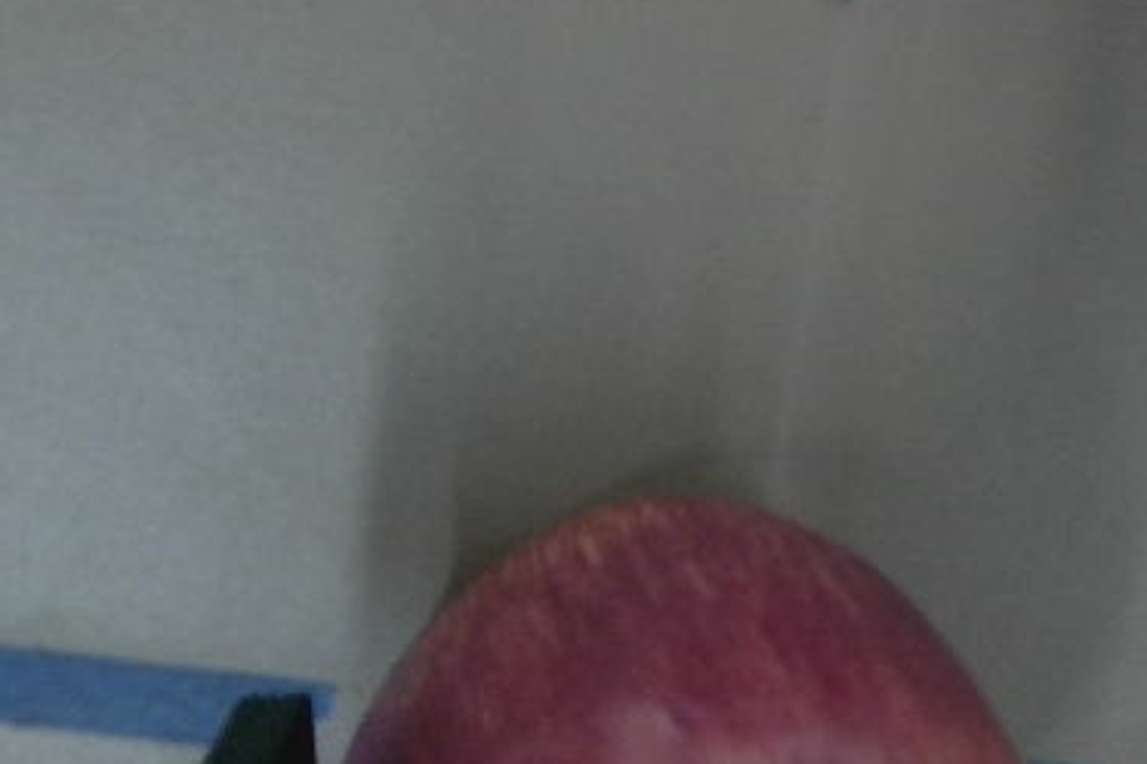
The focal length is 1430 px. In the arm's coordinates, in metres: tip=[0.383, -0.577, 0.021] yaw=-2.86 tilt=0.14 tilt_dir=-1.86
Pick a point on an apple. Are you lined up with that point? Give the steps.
Apple: pixel (676, 725)
Going straight down, the gripper lands at: (743, 716)
Gap right in the image ≈ -0.010 m
Gap up in the image ≈ 0.009 m
Image right, in the arm's axes = (cos(yaw), sin(yaw)) = (cos(-2.86), sin(-2.86)) = (-0.961, -0.278)
Image up, in the arm's axes = (-sin(yaw), cos(yaw)) = (0.278, -0.961)
Move = gap right × image right + gap up × image up = -0.010 × (-0.961, -0.278) + 0.009 × (0.278, -0.961) = (0.012, -0.006) m
Target = tip + move = (0.383, -0.577) + (0.012, -0.006) = (0.395, -0.583) m
Length of the move = √(0.012² + (-0.006)²) = 0.013 m
Lined up (within 0.02 m)? 0.013 < 0.02, so yes
